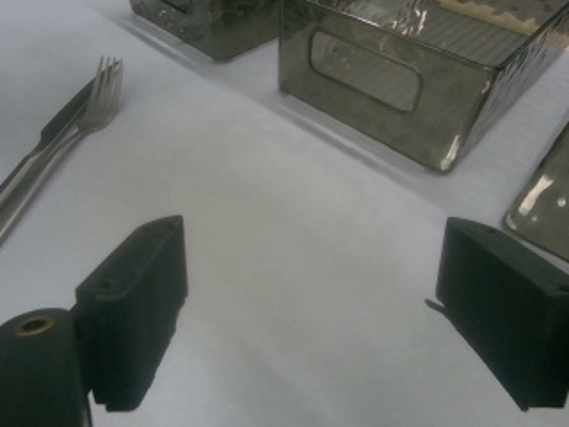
How far away does pixel 255,269 sit from the point where this was shot (cm)?
Pixel 255,269 has a depth from the camera of 20.3 centimetres.

Give me the depth of the fork at 102,109. In cm, please.
The fork at 102,109 appears at a camera distance of 28.2 centimetres.

Judging from the image, how far is the fork at 102,109 from pixel 112,370 (cm)?
The Euclidean distance from the fork at 102,109 to pixel 112,370 measures 26.2 centimetres.

depth of pixel 223,326
In cm, please.
The photo places pixel 223,326 at a depth of 18.2 centimetres.

Between pixel 223,326 and pixel 205,96, what's the distance (cm)?
Measured in 3D, the distance from pixel 223,326 to pixel 205,96 is 19.3 centimetres.

Which one's nearer, pixel 95,338 or pixel 326,146?
In the depth comparison of pixel 95,338 and pixel 326,146, the closer one is pixel 95,338.

How much is the distance from pixel 326,146 to pixel 95,338 (cm)?
The 3D distance between pixel 326,146 and pixel 95,338 comes to 22.5 centimetres.

